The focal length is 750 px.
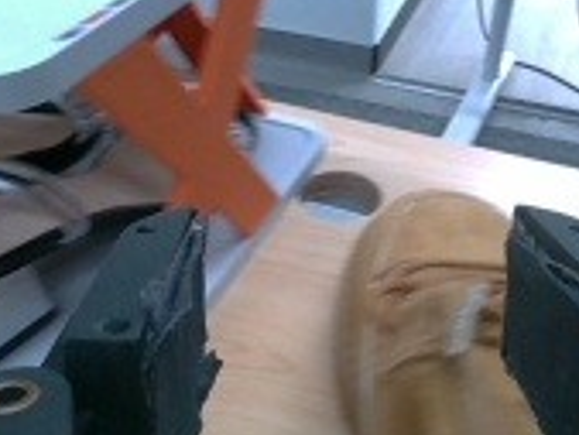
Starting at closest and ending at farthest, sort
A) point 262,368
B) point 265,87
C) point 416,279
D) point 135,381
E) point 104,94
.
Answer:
1. point 135,381
2. point 104,94
3. point 416,279
4. point 262,368
5. point 265,87

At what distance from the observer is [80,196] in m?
0.37

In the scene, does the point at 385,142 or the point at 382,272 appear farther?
the point at 385,142

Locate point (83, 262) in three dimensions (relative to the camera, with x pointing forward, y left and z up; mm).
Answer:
(389, 107, -23)

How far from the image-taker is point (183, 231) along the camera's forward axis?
3.70 inches

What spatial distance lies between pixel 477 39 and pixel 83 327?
2.04 metres

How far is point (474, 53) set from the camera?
1.93m

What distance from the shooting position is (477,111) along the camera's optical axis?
1657mm

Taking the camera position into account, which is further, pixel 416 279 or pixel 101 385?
pixel 416 279

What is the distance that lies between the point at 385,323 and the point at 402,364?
1.03 inches

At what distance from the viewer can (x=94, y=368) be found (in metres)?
0.07

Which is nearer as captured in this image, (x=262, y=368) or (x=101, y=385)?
(x=101, y=385)

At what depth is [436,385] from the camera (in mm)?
233

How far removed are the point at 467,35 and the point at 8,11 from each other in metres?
1.90

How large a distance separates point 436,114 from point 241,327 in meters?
1.42

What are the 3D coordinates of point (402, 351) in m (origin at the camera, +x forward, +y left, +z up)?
(0.252, -0.038, -0.045)

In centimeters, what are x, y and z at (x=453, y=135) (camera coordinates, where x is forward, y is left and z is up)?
(157.6, -34.8, 17.4)

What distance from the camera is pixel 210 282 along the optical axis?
37.2cm

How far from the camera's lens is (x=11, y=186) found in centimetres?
31.6

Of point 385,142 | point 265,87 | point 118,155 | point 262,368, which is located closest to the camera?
point 262,368

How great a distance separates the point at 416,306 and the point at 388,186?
198 mm

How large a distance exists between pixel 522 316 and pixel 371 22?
1.75 metres

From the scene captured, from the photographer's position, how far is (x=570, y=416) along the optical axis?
8.5 centimetres
